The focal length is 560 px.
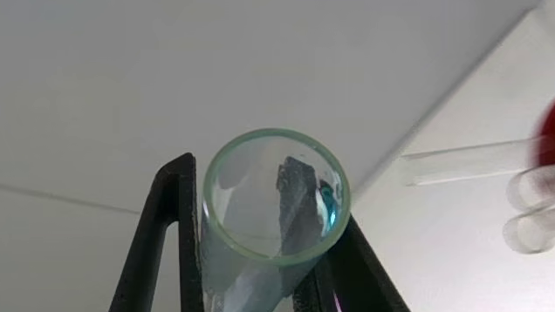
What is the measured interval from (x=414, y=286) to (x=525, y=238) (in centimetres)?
11.9

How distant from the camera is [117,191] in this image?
1.892 feet

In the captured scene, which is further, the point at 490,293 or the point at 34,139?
the point at 34,139

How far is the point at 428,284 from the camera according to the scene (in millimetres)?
524

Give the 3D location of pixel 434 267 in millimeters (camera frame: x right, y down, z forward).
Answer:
(137, 100, 522)

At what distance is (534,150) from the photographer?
35.1 centimetres

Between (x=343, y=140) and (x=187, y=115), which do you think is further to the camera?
(x=343, y=140)

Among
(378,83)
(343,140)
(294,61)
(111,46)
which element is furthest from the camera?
(343,140)

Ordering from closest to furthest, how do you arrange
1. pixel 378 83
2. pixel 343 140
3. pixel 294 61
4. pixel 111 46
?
pixel 111 46, pixel 294 61, pixel 378 83, pixel 343 140

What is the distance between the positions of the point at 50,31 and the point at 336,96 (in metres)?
0.261

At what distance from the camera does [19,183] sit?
0.538 meters

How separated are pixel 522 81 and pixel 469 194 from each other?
10.1 centimetres

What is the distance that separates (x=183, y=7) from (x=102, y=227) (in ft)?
0.960

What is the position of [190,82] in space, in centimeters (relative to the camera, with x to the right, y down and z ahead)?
(-7.7, -6.4, 49.3)

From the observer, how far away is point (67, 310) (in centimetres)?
72.9

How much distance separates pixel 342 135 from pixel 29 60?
30.7 centimetres

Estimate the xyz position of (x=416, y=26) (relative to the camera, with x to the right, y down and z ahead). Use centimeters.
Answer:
(11.4, -10.8, 50.2)

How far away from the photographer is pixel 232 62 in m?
0.488

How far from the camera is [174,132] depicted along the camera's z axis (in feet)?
1.748

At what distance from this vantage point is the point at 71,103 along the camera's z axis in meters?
0.482

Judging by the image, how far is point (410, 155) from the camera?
1.925 ft

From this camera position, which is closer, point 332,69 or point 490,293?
point 490,293

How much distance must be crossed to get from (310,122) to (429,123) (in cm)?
11.5
